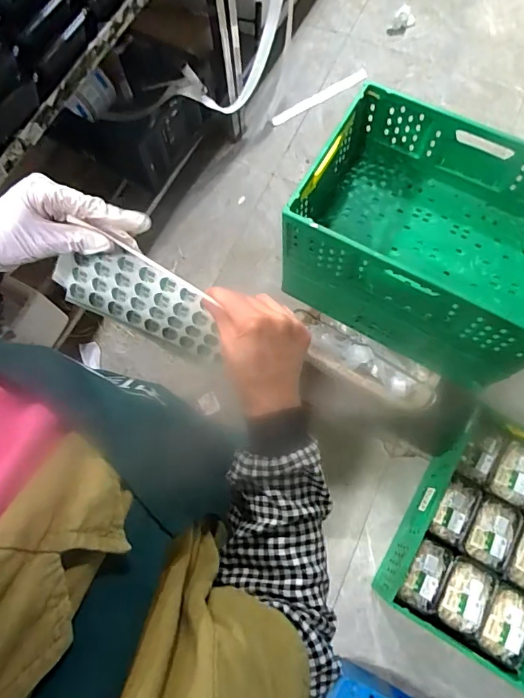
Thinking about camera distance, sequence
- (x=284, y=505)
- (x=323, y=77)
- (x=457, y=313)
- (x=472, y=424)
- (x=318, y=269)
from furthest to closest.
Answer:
(x=323, y=77) → (x=472, y=424) → (x=318, y=269) → (x=457, y=313) → (x=284, y=505)

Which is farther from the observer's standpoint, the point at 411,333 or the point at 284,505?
the point at 411,333

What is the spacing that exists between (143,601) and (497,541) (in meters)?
1.394

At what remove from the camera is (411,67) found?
2.140 metres

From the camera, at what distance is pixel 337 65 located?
2.057 metres

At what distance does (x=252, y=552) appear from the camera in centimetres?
38.0

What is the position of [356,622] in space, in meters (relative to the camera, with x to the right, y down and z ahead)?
(0.288, 0.834, 1.375)

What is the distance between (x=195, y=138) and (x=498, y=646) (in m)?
1.852

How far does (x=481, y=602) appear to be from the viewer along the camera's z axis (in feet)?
4.130

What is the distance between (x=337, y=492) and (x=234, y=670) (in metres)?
1.376

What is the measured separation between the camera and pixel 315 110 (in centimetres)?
199.4

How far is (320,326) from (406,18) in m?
1.735

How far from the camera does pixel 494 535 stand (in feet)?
4.328

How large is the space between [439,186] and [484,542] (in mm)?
1017

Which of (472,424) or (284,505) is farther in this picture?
(472,424)

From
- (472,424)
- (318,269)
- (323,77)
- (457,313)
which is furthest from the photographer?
(323,77)

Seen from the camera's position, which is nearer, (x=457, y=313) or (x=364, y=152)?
(x=457, y=313)

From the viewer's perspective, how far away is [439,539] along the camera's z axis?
51.36 inches

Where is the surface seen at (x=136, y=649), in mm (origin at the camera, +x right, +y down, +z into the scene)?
(-57, 136, 204)

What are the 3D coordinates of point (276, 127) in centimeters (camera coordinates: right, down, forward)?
(6.6, -98.6, 200.3)

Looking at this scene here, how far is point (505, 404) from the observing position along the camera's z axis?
178.5cm

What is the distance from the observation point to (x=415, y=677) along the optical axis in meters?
1.351

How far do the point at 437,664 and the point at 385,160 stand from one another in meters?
1.476
